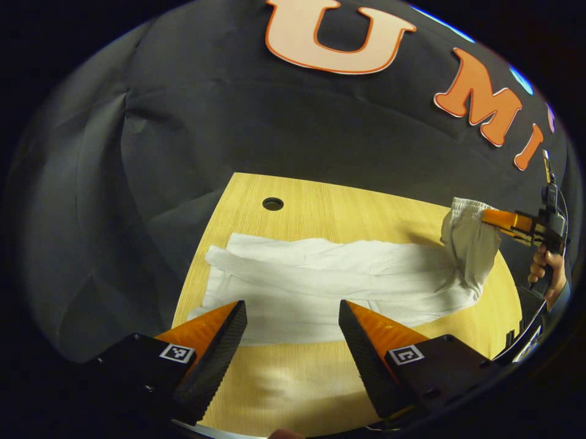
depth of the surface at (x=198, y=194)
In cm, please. ~54.0 cm
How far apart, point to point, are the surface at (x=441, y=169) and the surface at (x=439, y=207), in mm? ~256 mm
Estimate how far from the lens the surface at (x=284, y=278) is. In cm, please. ~34.3 cm
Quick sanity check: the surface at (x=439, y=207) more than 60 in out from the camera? No
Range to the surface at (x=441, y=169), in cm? ~49.2 cm
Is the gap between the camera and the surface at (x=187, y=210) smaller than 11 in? No
